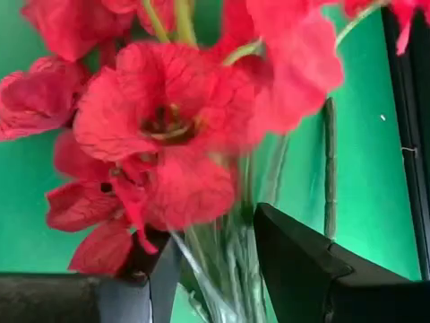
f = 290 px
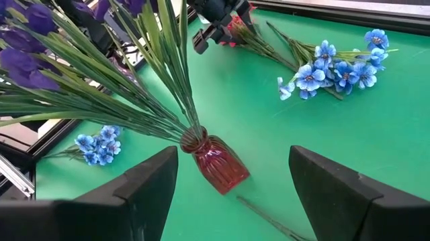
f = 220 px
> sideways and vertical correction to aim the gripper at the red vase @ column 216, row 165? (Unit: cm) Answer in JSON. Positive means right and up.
{"right_cm": -0.8, "up_cm": -9.7}
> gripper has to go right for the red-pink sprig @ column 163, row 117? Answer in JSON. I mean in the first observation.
{"result": false}
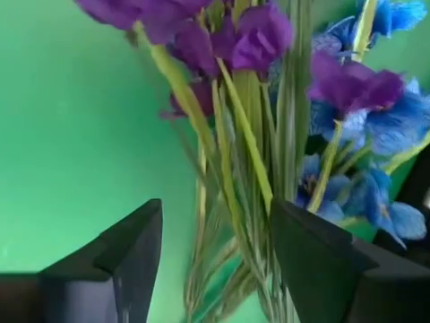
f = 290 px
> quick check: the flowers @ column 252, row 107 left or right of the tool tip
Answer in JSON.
{"result": "right"}
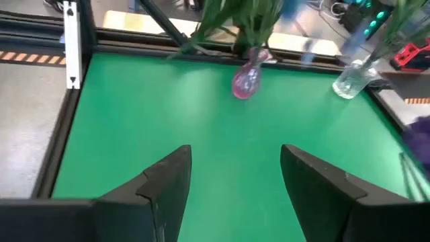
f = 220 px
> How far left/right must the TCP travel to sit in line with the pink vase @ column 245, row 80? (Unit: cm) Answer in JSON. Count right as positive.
{"right_cm": 5.3}
